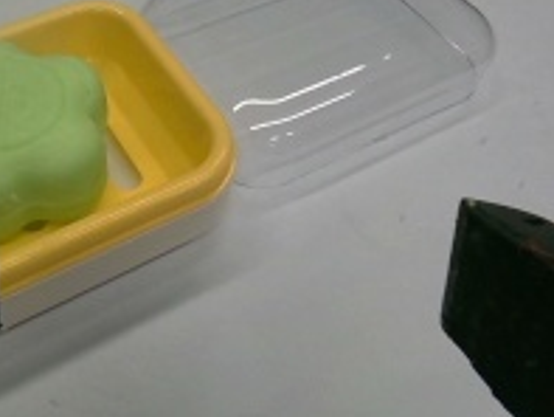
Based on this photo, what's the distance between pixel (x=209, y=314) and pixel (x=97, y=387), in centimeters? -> 5.5
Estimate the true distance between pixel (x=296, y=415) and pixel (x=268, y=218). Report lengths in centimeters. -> 9.1
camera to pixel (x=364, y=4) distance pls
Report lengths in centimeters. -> 39.6
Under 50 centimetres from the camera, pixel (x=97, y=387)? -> Yes
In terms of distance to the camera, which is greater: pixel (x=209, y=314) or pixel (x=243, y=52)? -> pixel (x=243, y=52)
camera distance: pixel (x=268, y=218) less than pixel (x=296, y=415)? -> No
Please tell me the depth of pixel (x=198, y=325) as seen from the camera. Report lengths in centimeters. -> 25.2
